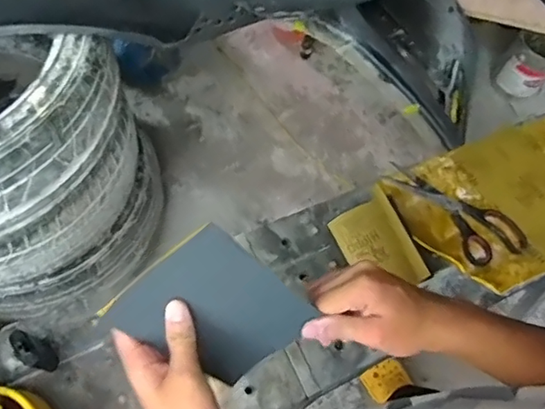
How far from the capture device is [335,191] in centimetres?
154.9

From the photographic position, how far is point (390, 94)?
1124 millimetres

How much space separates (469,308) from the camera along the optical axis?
1.411 feet

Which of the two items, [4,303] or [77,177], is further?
[4,303]

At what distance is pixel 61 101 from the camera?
84.7 centimetres

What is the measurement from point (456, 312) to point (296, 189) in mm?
1224

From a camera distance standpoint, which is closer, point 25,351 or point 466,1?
point 25,351

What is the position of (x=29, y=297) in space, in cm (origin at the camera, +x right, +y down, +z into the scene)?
(-54.2, 20.6, 119.2)

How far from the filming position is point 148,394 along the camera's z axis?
1.219 feet

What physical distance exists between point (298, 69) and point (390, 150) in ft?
1.357

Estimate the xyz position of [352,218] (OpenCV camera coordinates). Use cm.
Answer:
(11.7, 2.0, 77.6)

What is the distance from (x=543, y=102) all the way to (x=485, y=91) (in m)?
0.233

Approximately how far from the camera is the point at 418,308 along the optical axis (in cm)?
41.1

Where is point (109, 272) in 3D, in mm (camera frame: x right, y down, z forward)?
(-393, 165, 1291)

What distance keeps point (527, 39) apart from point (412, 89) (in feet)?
2.369

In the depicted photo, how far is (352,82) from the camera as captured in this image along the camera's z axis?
1.827 meters

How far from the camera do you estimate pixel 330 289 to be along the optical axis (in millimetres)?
416

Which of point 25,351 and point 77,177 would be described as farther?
point 77,177

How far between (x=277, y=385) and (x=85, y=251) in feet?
2.137

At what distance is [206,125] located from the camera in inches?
66.04

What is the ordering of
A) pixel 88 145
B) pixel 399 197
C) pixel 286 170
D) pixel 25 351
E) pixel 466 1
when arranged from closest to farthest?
pixel 25 351 < pixel 399 197 < pixel 88 145 < pixel 466 1 < pixel 286 170

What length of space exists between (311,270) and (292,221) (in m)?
0.082

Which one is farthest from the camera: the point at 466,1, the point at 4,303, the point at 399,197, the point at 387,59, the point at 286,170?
the point at 286,170
